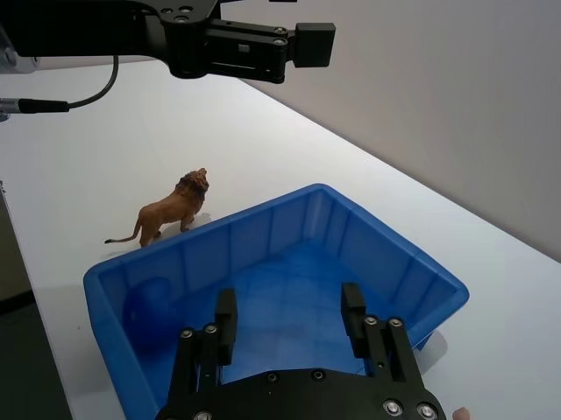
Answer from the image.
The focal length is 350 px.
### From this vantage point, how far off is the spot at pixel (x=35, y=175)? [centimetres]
Around 44.2 cm.

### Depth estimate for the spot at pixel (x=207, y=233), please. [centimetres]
29.2 cm, roughly.

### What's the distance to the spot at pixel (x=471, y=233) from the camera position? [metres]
Estimated at 0.440 m.

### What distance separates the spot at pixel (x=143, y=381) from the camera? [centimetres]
19.5 cm.

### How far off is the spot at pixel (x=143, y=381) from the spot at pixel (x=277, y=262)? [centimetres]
About 18.7 cm, straight-line.

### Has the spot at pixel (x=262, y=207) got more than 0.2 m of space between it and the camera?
yes

